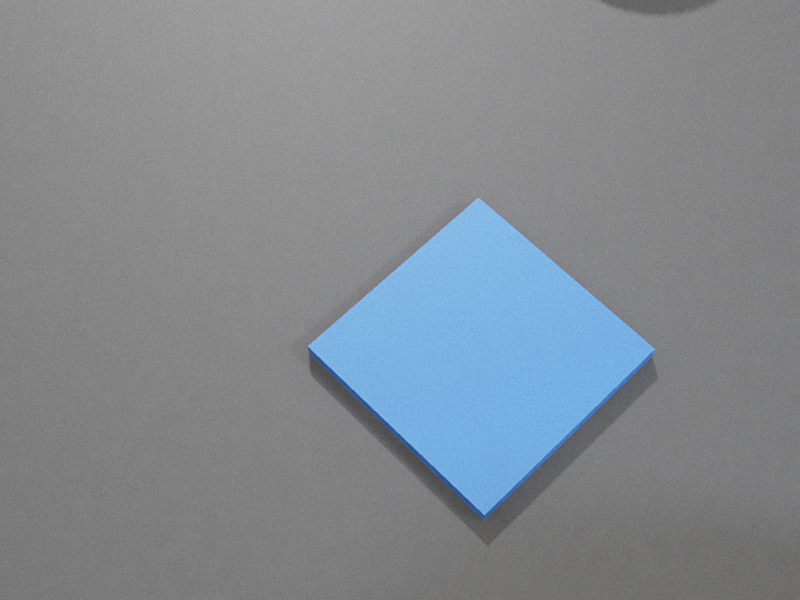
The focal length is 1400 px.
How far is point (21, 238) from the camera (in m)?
0.326
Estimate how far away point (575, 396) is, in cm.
30.4
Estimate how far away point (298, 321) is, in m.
0.316
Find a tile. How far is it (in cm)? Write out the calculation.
Pixel: (480, 356)
Endpoints: (398, 267), (568, 437)
Size in the image = √((568 − 398)² + (437 − 267)²) = 240 px
Physical size ≈ 5.4 cm
Depth = focal length × physical size / size in the image = 1400 × 5.4 / 240 = 31.5 cm
